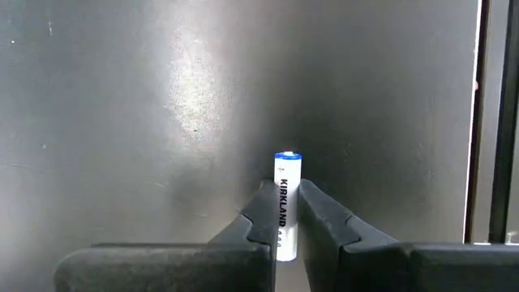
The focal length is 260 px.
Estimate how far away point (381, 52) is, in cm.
8.2
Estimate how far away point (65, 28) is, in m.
0.10
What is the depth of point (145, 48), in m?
0.10
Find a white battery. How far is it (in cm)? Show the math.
Pixel: (288, 173)
Opposite edges: (287, 152), (287, 260)
Apparent span = 260 − 152 = 108 px
Physical span ≈ 3.7 cm
Depth = focal length × physical span ÷ apparent span = 260 × 3.7 ÷ 108 = 8.9 cm
